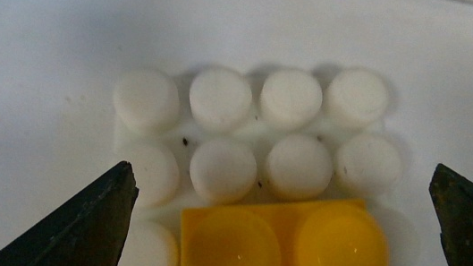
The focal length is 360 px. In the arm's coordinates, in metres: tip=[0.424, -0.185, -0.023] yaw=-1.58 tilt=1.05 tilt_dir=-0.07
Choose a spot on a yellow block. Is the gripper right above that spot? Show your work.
Yellow block: pixel (277, 253)
Spot straight below the gripper: (254, 214)
Gap right in the picture ≈ -0.001 m
Gap up in the picture ≈ -0.020 m
Picture right, in the arm's axes = (cos(yaw), sin(yaw)) = (cos(-1.58), sin(-1.58)) = (-0.009, -1.000)
Picture up, in the arm's axes = (-sin(yaw), cos(yaw)) = (1.000, -0.009)
Move = gap right * picture right + gap up * picture up = -0.001 * (-0.009, -1.000) + (-0.020) * (1.000, -0.009) = (-0.020, 0.001) m
Goal = tip + move = (0.424, -0.185) + (-0.020, 0.001) = (0.404, -0.184) m
Distance to move = sqrt((-0.020)^2 + 0.001^2) = 0.02002 m
Lined up (within 0.02 m)? 0.02002 >= 0.02, so no
